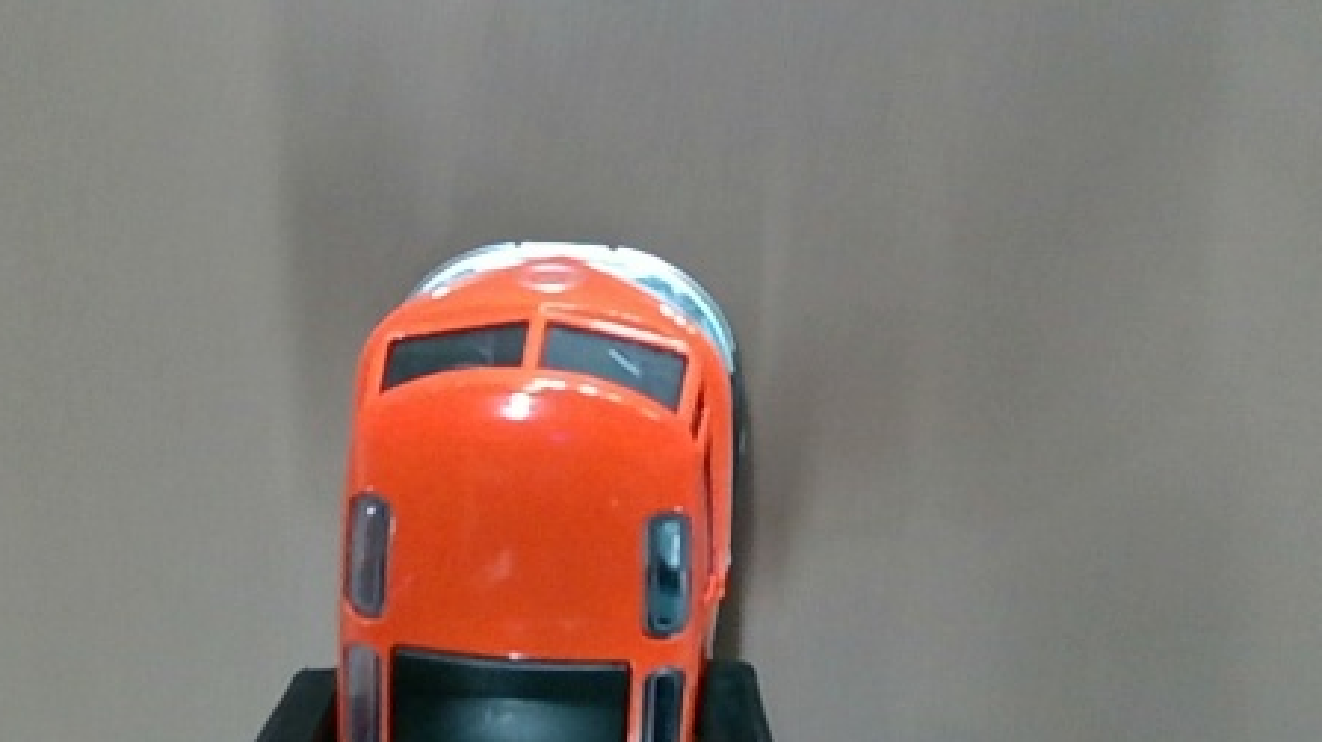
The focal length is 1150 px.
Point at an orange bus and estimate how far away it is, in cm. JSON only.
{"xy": [545, 450], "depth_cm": 12.3}
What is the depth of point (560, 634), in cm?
12.5
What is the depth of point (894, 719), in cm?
17.4
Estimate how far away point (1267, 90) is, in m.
0.161
